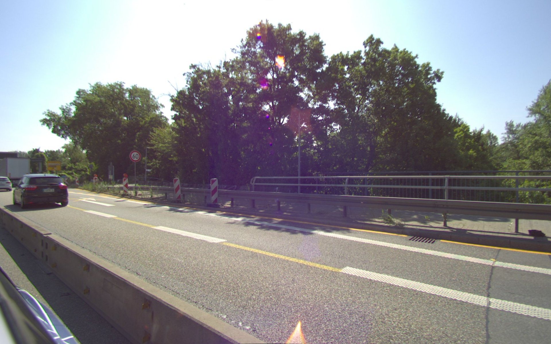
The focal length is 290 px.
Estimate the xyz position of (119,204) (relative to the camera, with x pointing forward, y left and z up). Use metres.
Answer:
(15.74, 8.33, -1.81)

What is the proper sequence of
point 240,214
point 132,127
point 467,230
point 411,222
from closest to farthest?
point 467,230
point 411,222
point 240,214
point 132,127

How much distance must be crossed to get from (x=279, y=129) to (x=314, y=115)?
2112 millimetres

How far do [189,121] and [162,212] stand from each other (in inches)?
478

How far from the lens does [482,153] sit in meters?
15.7

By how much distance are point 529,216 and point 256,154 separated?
551 inches

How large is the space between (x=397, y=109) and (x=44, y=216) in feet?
50.2

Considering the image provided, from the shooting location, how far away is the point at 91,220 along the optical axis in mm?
10026

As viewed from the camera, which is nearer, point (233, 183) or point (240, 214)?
point (240, 214)

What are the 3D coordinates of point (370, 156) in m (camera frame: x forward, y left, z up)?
(13.36, -4.65, 0.68)

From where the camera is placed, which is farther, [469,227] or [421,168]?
[421,168]

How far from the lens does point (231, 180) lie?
790 inches

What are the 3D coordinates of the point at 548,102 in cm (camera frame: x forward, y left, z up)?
(4028, -3900, 934)

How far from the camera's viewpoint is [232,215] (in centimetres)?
1065

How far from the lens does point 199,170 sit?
74.1ft

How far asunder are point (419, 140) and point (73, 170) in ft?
278

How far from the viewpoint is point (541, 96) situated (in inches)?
1665

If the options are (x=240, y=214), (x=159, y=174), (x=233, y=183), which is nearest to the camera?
(x=240, y=214)

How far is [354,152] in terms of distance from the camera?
14544 mm

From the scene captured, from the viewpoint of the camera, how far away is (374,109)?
505 inches

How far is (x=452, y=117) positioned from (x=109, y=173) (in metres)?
45.0

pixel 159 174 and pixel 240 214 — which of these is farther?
pixel 159 174

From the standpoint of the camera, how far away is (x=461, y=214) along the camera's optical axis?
6.42 meters
